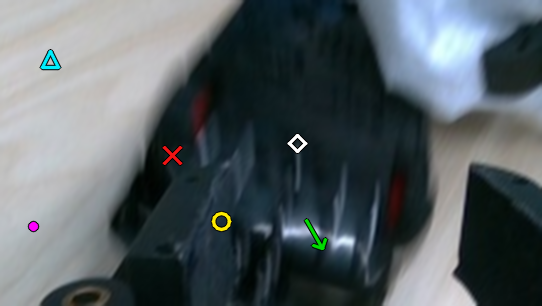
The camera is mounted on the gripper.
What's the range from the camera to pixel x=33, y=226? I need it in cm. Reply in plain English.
About 13.5 centimeters.
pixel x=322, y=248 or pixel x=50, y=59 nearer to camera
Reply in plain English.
Pixel x=322, y=248.
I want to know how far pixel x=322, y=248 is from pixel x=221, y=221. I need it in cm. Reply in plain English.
About 2.2 centimeters.
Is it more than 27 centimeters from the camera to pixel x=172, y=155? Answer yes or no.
No
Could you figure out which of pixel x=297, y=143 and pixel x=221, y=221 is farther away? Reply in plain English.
Pixel x=297, y=143 is further away.
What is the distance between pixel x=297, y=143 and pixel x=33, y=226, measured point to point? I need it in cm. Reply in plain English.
Close to 7.1 centimeters.
